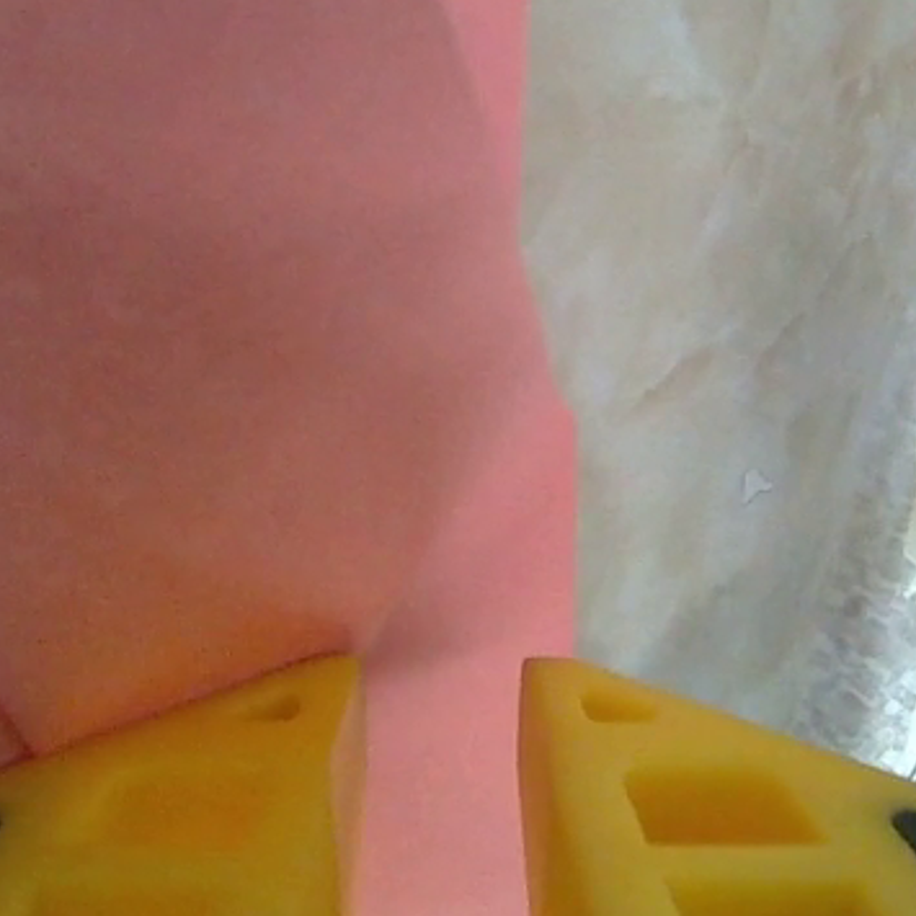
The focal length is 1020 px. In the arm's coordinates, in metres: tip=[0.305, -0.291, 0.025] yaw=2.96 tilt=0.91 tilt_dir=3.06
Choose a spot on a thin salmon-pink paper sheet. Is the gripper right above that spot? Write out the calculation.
Thin salmon-pink paper sheet: at (50, 96)
Where the gripper would land: (363, 664)
Offset right in the picture ≈ -0.025 m
Offset up in the picture ≈ 0.057 m
Picture right, in the arm's axes = (cos(yaw), sin(yaw)) = (cos(2.96), sin(2.96)) = (-0.984, 0.181)
Picture up, in the arm's axes = (-sin(yaw), cos(yaw)) = (-0.181, -0.984)
Move = offset right × picture right + offset up × picture up = -0.025 × (-0.984, 0.181) + 0.057 × (-0.181, -0.984) = (0.014, -0.061) m
Goal = tip + move = (0.305, -0.291) + (0.014, -0.061) = (0.319, -0.352) m
Distance to move = √(0.014² + (-0.061)²) = 0.063 m
Lined up (within 0.02 m)? 0.063 ≥ 0.02, so no
